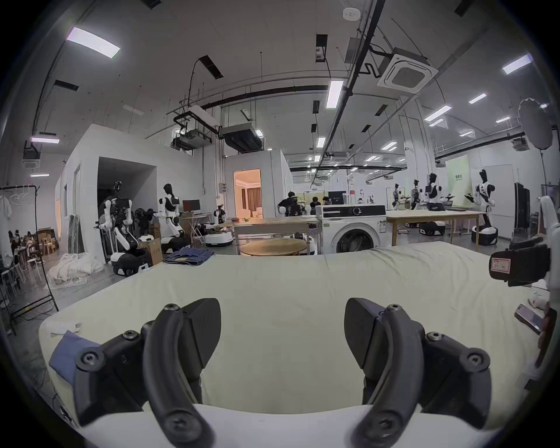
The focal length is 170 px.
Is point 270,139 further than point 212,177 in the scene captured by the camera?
Yes

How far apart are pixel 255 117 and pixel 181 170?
13.651 feet

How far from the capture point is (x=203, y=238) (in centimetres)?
400.3

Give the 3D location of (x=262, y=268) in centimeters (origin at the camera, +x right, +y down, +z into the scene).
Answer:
(-9.0, 21.7, 80.2)

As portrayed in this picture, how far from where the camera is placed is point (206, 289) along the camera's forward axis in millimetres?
564

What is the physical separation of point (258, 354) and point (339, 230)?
120.5cm

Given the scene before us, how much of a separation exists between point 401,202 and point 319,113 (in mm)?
5381

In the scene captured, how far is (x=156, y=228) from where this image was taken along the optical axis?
3.811m

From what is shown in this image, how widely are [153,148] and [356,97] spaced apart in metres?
7.618

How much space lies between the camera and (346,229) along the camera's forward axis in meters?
1.323

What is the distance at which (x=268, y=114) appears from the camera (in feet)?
21.232

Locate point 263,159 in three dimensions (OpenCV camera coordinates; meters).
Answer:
(-0.670, -2.577, 6.236)

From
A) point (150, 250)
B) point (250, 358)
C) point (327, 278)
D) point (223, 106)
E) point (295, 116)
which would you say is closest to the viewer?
point (250, 358)

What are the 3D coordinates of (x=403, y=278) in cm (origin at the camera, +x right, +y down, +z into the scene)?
(47.8, 21.1, 50.9)

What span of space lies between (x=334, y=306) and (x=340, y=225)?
0.977 m

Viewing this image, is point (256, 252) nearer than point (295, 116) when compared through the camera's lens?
Yes

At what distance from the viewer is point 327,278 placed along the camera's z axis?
2.073 feet

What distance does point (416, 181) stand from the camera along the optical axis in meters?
4.027

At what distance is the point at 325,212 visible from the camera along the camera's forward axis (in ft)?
4.376

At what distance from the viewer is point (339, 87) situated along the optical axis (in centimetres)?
265.3

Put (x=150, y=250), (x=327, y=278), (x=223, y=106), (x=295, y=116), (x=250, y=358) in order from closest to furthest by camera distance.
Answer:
(x=250, y=358)
(x=327, y=278)
(x=150, y=250)
(x=223, y=106)
(x=295, y=116)

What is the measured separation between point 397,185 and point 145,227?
839.3cm

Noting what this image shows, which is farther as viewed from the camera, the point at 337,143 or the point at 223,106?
the point at 337,143
